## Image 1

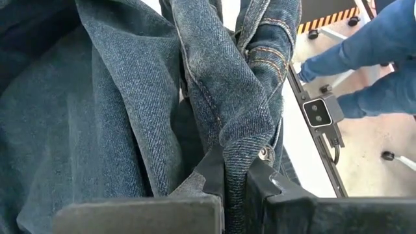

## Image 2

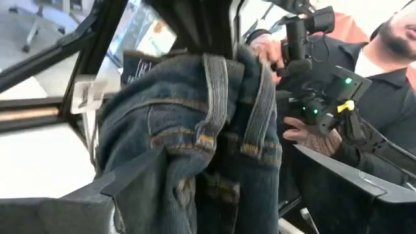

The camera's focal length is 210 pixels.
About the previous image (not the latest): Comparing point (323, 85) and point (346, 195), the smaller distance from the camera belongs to point (346, 195).
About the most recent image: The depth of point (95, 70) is 0.44 m.
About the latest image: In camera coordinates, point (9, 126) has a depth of 0.41 m.
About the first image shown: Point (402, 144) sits 1.49 m from the camera.
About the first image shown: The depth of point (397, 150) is 1.47 m.
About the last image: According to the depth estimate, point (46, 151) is 0.43 m from the camera.
